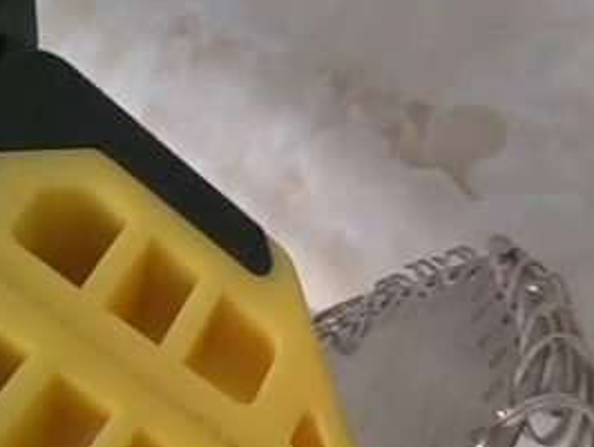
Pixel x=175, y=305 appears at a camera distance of 111mm.
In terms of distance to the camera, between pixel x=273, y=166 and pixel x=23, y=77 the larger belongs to pixel x=273, y=166.
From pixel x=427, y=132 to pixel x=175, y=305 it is 172mm.
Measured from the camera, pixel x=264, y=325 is 111mm away.
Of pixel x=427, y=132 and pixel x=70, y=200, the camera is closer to pixel x=70, y=200.
